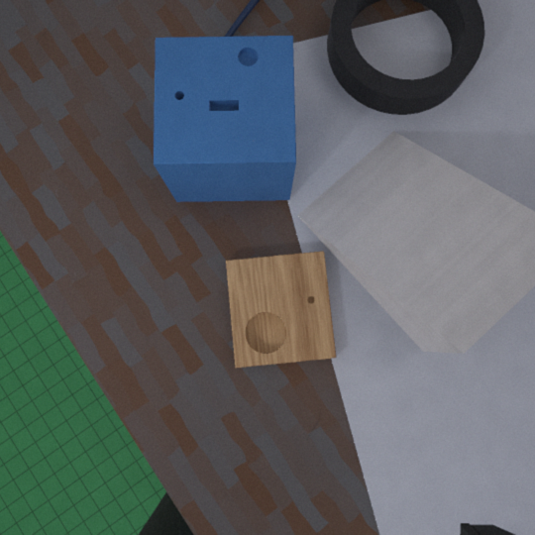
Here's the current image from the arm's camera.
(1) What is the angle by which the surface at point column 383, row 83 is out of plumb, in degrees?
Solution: 90
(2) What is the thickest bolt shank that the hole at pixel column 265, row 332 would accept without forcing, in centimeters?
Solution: 3
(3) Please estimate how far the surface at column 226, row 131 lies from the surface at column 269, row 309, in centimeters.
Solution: 12
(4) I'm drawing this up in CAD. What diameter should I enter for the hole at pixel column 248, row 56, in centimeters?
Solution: 1
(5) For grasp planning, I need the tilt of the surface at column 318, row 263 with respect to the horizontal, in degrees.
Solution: 0
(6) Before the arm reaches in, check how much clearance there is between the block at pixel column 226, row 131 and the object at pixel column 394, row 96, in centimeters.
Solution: 4
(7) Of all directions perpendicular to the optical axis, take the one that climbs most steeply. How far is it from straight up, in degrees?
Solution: 82
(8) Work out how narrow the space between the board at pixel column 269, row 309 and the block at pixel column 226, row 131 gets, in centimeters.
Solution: 4
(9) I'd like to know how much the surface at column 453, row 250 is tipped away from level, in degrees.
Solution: 30
